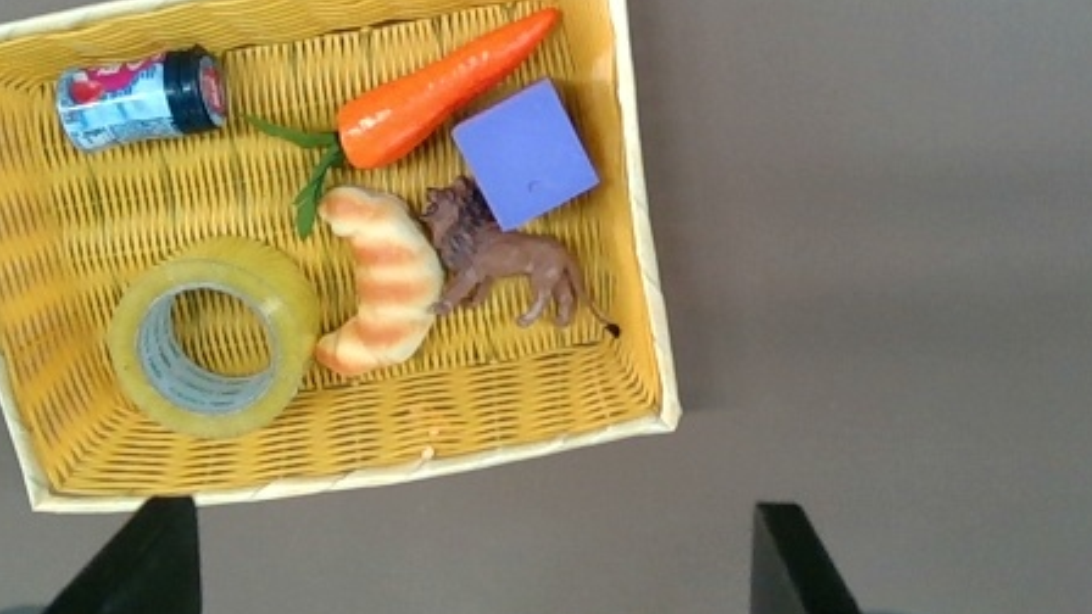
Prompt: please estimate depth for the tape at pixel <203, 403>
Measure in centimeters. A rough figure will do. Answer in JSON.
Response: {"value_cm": 55}

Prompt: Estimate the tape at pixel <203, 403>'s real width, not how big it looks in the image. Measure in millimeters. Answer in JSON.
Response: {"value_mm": 108}

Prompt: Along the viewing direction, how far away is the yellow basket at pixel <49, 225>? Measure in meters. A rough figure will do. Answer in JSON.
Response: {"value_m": 0.57}

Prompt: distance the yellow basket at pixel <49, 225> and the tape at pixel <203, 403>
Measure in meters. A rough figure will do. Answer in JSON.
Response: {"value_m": 0.14}

